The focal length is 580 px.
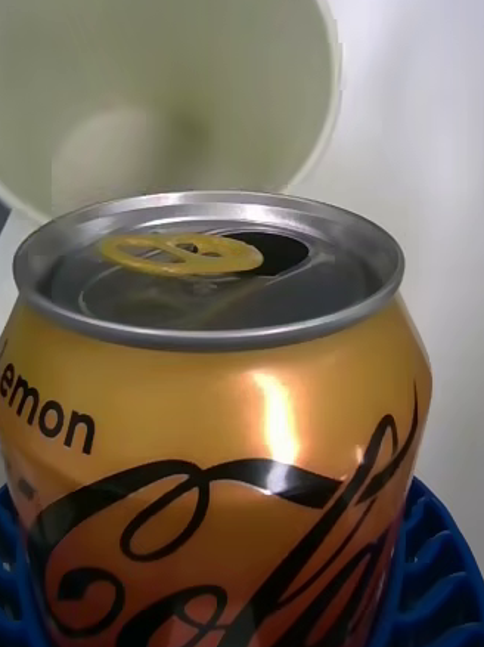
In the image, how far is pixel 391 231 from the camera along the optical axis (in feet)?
1.840

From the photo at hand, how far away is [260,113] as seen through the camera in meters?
0.417

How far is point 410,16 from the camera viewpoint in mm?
589

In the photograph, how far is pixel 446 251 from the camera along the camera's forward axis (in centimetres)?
57.0

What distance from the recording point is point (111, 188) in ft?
1.639

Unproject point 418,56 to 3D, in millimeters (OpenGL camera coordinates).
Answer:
(182, 274, -585)

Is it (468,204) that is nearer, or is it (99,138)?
(99,138)

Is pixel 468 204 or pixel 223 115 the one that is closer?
pixel 223 115

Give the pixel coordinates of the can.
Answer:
(210, 442)

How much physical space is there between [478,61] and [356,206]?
0.716 ft

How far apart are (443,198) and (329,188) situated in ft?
0.387

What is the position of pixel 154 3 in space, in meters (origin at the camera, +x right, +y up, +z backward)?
(-0.064, 0.232, -0.402)

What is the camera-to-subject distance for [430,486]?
0.544 m

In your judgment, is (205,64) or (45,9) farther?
(205,64)

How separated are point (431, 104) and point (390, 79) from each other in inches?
1.95

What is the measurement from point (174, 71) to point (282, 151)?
0.163m

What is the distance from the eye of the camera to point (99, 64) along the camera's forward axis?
0.452 meters

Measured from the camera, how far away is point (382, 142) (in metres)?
0.567
